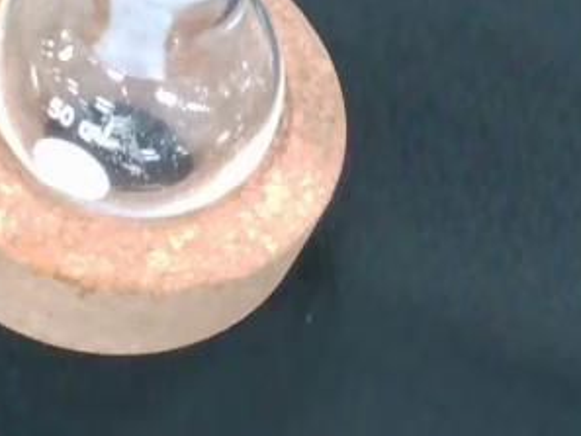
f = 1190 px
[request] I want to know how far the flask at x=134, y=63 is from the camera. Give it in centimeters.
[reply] 19.4 cm, roughly.
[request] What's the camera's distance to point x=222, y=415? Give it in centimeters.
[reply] It's roughly 22.3 cm from the lens.
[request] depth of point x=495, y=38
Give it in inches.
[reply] About 11.2 in from the camera.
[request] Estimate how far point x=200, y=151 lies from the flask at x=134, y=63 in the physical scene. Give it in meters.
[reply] I get 0.019 m.
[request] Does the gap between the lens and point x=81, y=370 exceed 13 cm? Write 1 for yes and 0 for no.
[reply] 1
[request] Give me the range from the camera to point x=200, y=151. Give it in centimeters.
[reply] Roughly 20.4 cm.
